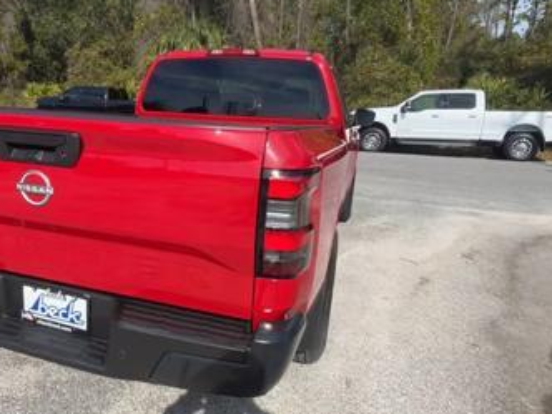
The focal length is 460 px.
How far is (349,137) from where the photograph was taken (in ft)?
14.6

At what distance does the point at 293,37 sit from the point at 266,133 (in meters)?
20.8

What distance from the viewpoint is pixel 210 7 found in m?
19.0

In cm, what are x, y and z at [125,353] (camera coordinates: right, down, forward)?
(-62, 60, 183)

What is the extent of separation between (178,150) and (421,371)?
7.27 ft

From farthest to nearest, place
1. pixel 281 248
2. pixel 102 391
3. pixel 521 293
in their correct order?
pixel 521 293 → pixel 102 391 → pixel 281 248

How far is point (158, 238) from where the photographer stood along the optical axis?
1.82 meters

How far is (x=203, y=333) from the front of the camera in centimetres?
183

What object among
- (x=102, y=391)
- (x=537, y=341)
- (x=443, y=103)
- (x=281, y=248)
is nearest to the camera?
(x=281, y=248)

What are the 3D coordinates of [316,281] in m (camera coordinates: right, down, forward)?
(0.18, 0.36, 2.25)

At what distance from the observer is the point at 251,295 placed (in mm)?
1814

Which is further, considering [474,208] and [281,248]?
[474,208]

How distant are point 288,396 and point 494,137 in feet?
42.6

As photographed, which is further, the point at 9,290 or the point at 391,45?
the point at 391,45

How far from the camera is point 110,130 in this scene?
1.75 meters

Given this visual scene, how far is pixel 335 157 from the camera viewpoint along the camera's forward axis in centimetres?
253

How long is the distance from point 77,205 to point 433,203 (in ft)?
21.7

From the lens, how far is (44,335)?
1.98 metres

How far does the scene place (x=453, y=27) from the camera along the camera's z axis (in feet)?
87.2

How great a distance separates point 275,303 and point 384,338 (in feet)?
5.99

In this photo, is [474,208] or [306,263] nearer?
[306,263]

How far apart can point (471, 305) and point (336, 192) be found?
2037mm

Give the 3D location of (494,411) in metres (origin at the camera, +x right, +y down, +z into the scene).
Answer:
(1.17, 1.12, 2.72)
